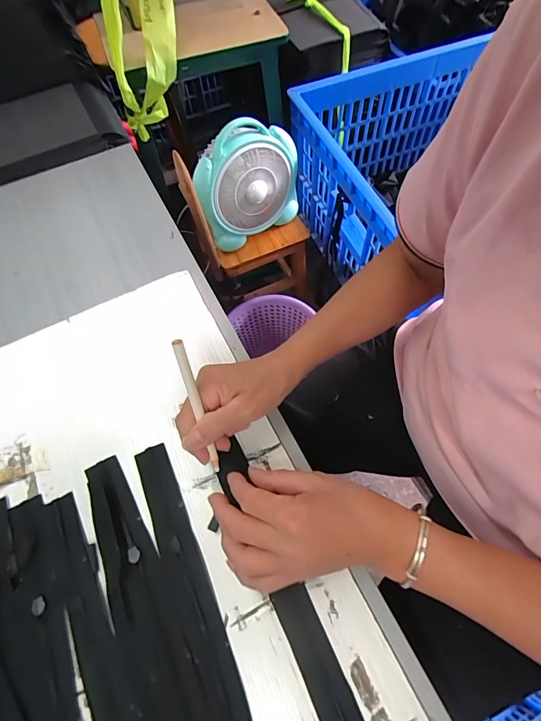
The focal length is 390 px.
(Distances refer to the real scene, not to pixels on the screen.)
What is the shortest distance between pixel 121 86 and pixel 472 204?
0.670 metres

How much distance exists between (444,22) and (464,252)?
1.235 meters

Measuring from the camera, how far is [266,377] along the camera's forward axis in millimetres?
356

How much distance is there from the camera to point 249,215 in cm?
83.0

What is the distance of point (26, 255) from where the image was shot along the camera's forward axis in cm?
50.9

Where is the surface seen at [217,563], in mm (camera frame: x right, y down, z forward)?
(-45, 175, 346)

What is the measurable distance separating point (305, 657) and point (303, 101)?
1.011 m

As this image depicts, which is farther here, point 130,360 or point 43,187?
point 43,187

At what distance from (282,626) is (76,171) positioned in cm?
63.5

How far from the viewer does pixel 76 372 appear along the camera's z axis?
43.3 centimetres

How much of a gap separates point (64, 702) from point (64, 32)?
818 millimetres

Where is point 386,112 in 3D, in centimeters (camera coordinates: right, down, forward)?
(31.5, -67.0, 99.5)

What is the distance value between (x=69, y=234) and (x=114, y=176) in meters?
0.123

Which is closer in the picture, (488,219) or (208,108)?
(488,219)

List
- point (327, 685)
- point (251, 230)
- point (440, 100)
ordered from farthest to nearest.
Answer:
point (440, 100), point (251, 230), point (327, 685)

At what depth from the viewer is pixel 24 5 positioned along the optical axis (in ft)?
1.743

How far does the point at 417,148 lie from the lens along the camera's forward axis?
1126mm

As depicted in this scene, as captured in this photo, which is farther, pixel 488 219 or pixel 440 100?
pixel 440 100

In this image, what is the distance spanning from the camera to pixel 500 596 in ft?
0.925

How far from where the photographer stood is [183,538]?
1.158 feet

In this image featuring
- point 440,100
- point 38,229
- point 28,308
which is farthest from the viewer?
point 440,100

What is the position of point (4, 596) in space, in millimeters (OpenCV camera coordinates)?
(-221, 196, 340)

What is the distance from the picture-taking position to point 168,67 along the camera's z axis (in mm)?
666
